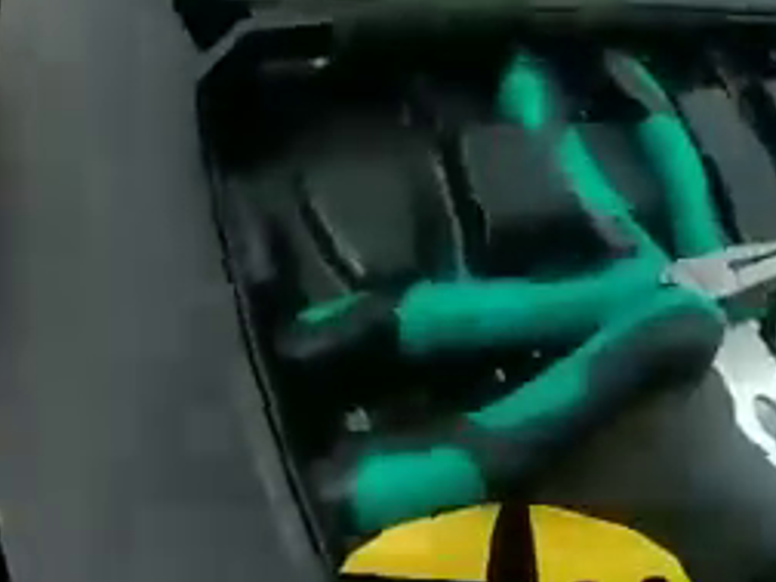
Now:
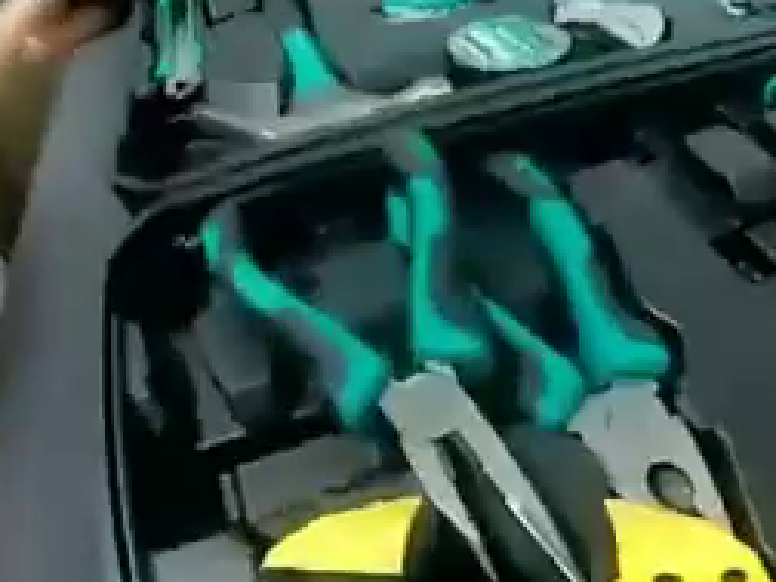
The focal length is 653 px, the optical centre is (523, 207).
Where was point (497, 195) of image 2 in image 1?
[610, 94]
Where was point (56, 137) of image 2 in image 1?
out of view
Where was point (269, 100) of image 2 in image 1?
out of view
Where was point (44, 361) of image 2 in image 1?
[57, 185]
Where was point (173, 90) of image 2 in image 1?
out of view
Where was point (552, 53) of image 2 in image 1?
out of view
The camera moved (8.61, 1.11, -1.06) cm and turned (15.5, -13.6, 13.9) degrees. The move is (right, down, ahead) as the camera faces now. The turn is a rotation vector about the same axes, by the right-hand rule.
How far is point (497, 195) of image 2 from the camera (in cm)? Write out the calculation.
Same point in image 1: (610, 94)
Lens distortion: small
Without the rotation = (610, 94) rotated by (-15.5, 13.6, -13.9) degrees = (763, 232)
Shift in x = 763 − 497 = 266 px
Pixels from centre = 763 − 523 = 240 px
Depth = (focal length × move right − pixels from centre × move ahead) / shift = (653 × 8.61 − 240 × (-1.06)) / 266 = (5622.33 − (-254.4)) / 266 = 5876.73 / 266 = 22.1 cm
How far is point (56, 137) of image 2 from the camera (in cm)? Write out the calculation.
Same point in image 1: out of view, so can't triangulate
Depth by eye ≈ 30.7 cm
